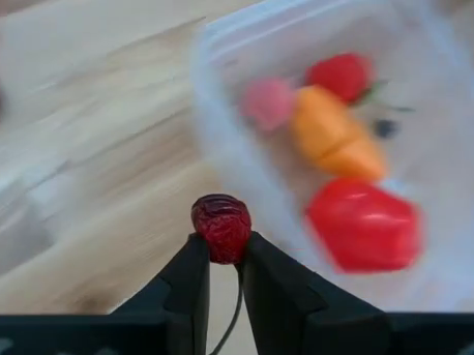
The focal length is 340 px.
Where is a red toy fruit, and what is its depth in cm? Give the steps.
Position in the image: (365, 222)
Edges: (344, 270), (382, 191)
Apparent size = sqrt((382 - 344)^2 + (270 - 191)^2) = 88 px
Physical size ≈ 4.7 cm
Depth = focal length * physical size / apparent size = 340 * 4.7 / 88 = 18.2 cm
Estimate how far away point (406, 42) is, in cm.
30.1
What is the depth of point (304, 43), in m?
0.261
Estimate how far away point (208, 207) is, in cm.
10.4
